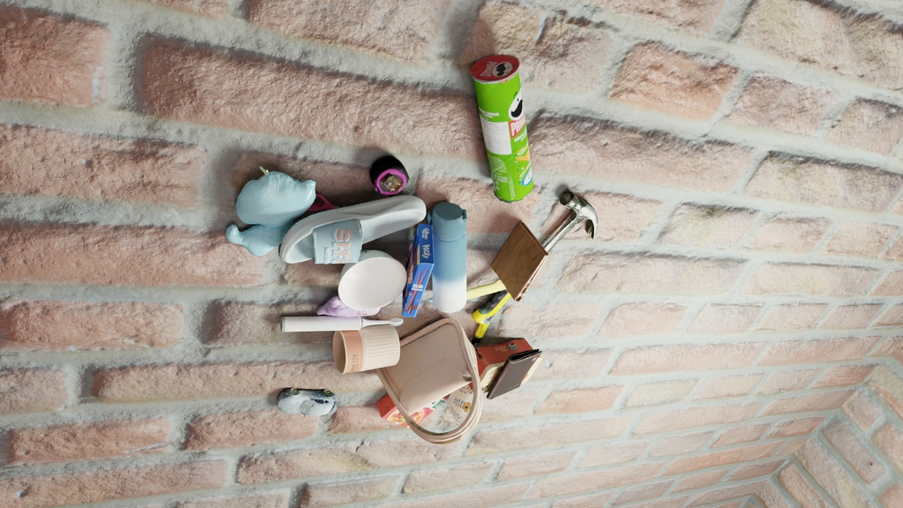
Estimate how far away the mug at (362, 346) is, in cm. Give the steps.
Opposite edges: (333, 354), (400, 343)
Physical span across the view ≈ 12.8 cm
Span in the image = √((400 − 333)² + (354 − 343)²) = 68 px
Focal length ≈ 650 px
Depth = focal length × physical span ÷ span in the image = 650 × 12.8 ÷ 68 = 122.4 cm
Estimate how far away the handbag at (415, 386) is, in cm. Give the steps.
Opposite edges: (405, 336), (462, 437)
Physical span across the view ≈ 22.1 cm
Span in the image = √((462 − 405)² + (437 − 336)²) = 116 px
Depth = focal length × physical span ÷ span in the image = 650 × 22.1 ÷ 116 = 123.8 cm
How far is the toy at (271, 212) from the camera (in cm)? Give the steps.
Opposite edges: (311, 179), (251, 253)
Physical span across the view ≈ 14.2 cm
Span in the image = √((311 − 251)² + (253 − 179)²) = 95 px
Depth = focal length × physical span ÷ span in the image = 650 × 14.2 ÷ 95 = 97.2 cm
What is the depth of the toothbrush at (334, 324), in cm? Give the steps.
Opposite edges: (280, 323), (401, 323)
Physical span across the view ≈ 21.8 cm
Span in the image = 401 − 280 = 121 px
Depth = focal length × physical span ÷ span in the image = 650 × 21.8 ÷ 121 = 117.1 cm
